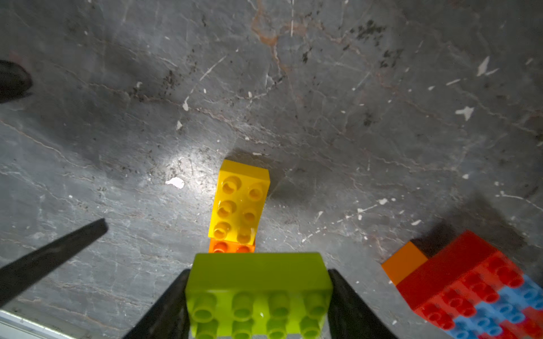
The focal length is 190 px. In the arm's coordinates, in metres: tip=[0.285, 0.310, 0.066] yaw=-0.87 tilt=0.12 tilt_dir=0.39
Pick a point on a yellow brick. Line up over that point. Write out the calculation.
Yellow brick: at (239, 202)
Spot straight below the gripper: (263, 278)
Gap right in the image: about -0.014 m
Gap up in the image: about 0.021 m
Image right, in the arm's axes = (cos(yaw), sin(yaw)) = (cos(-0.87), sin(-0.87)) = (0.645, -0.764)
Image up, in the arm's axes = (-sin(yaw), cos(yaw)) = (0.764, 0.645)
Move = gap right * image right + gap up * image up = -0.014 * (0.645, -0.764) + 0.021 * (0.764, 0.645) = (0.007, 0.024) m
Goal = tip + move = (0.285, 0.310) + (0.007, 0.024) = (0.292, 0.334) m
Length of the move = sqrt(0.007^2 + 0.024^2) = 0.025 m
Lined up before moving (within 0.02 m)? 0.025 >= 0.02, so no
